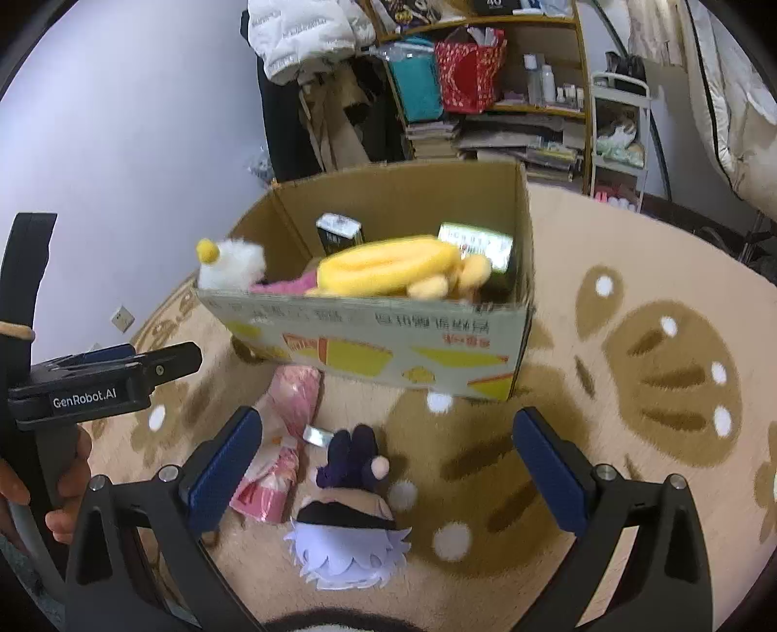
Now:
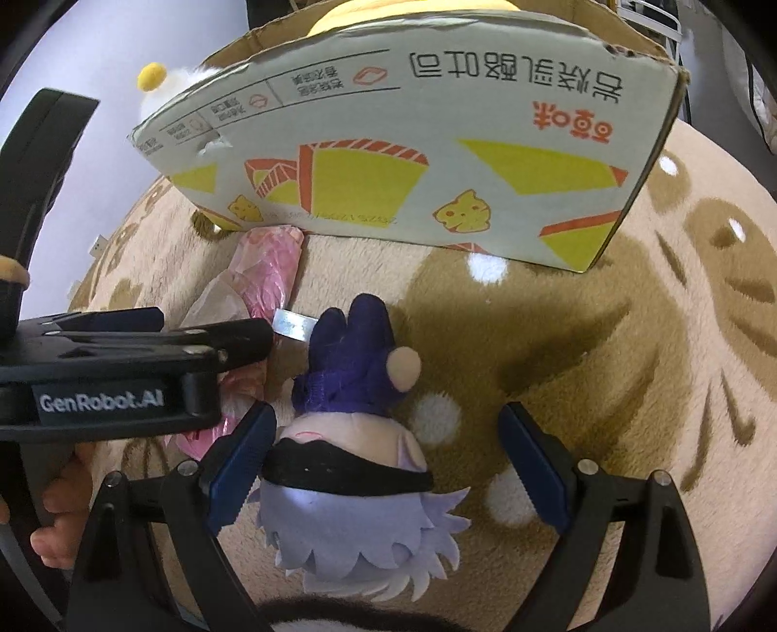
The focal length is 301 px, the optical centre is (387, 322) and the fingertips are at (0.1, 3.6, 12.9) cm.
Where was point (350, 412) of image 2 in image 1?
[350, 488]
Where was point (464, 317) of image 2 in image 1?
[422, 433]
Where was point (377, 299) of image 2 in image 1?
[368, 427]
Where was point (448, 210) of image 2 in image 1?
[409, 373]
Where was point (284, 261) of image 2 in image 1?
[309, 395]
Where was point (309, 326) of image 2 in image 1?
[327, 439]
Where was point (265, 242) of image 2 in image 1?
[295, 381]
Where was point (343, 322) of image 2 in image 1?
[349, 439]
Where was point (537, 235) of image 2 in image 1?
[466, 384]
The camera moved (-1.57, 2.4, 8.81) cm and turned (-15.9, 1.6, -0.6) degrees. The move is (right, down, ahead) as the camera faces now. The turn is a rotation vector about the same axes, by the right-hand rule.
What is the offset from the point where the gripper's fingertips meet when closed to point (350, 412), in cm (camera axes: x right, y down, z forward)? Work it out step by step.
Match in image 1: (350, 488)
Lens distortion: too large to triangulate
Depth: about 9.1 cm
Right of the camera = (x - centre x) * depth / focal length = (350 - 387) * 9.1 / 301 = -1.1 cm
Down from the camera = (y - centre y) * depth / focal length = (412 - 322) * 9.1 / 301 = 2.7 cm
From the fingertips = (right, down, depth) - fingertips = (-1.1, 2.7, 9.1) - (0.1, 3.6, 12.9) = (-1.2, -0.9, -3.8) cm
Would the fingertips close on that exact spot? maybe
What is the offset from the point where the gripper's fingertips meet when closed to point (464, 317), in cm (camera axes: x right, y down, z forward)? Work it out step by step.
Match in image 1: (422, 433)
Lens distortion: small
With the camera's turn undone = (422, 433) rotated by (15.9, -1.6, 0.6) degrees = (411, 345)
Shift in x = 411 - 464 = -53 px
Pixels from centre = 411 - 387 = 24 px
Depth = (focal length * move right - pixels from centre * move ahead) / shift = (301 * (-1.57) - 24 * 8.81) / (-53) = (-472.57 - 211.44) / (-53) = -684.01 / (-53) = 12.9 cm
Right of the camera = (x - centre x) * depth / focal length = (464 - 387) * 12.9 / 301 = 3.3 cm
Down from the camera = (y - centre y) * depth / focal length = (317 - 322) * 12.9 / 301 = -0.2 cm
From the fingertips = (right, down, depth) - fingertips = (3.3, -0.2, 12.9) - (0.1, 3.6, 12.9) = (3.2, -3.8, 0.0) cm
Would the fingertips close on that exact spot? no
